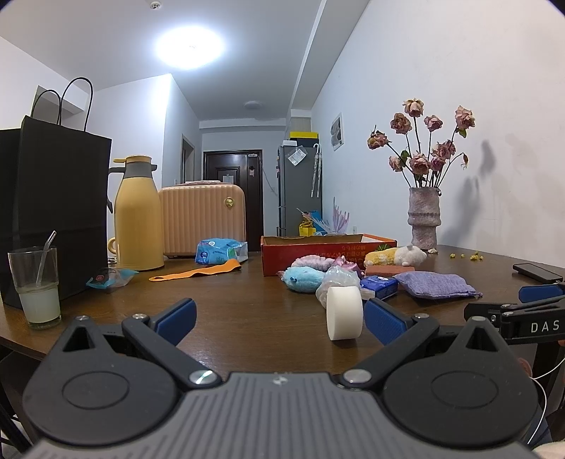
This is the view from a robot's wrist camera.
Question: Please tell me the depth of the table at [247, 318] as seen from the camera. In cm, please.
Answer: 34.7 cm

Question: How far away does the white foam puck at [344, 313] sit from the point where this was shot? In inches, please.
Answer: 9.9 in

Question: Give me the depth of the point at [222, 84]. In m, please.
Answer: 3.214 m

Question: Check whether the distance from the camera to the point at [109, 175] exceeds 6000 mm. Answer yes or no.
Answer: No

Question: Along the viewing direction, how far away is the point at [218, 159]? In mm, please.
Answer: 4938 mm

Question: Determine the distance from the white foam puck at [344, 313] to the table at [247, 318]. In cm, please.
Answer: 14.9 cm

